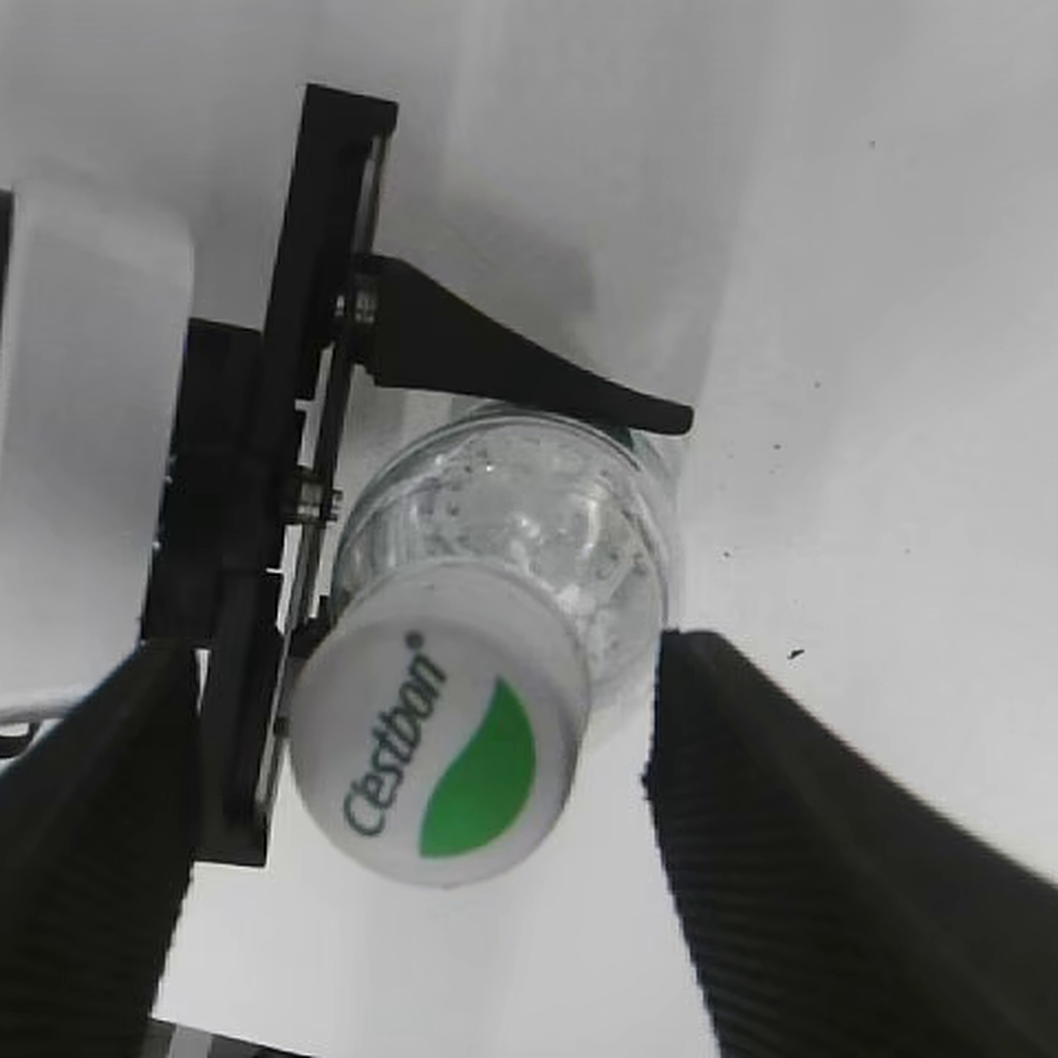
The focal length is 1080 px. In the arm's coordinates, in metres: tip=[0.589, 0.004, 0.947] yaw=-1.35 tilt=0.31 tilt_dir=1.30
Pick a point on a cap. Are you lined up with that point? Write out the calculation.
Cap: pixel (439, 741)
Where the gripper would land: (429, 715)
Offset right in the picture ≈ 0.004 m
Offset up in the picture ≈ 0.003 m
Picture right, in the arm's axes = (cos(yaw), sin(yaw)) = (cos(-1.35), sin(-1.35)) = (0.219, -0.976)
Picture up, in the arm's axes = (-sin(yaw), cos(yaw)) = (0.976, 0.219)
Move = offset right × picture right + offset up × picture up = 0.004 × (0.219, -0.976) + 0.003 × (0.976, 0.219) = (0.004, -0.003) m
Goal = tip + move = (0.589, 0.004) + (0.004, -0.003) = (0.593, 0.001) m
Distance to move = √(0.004² + (-0.003)²) = 0.005 m
Lined up (within 0.02 m)? 0.005 < 0.02, so yes
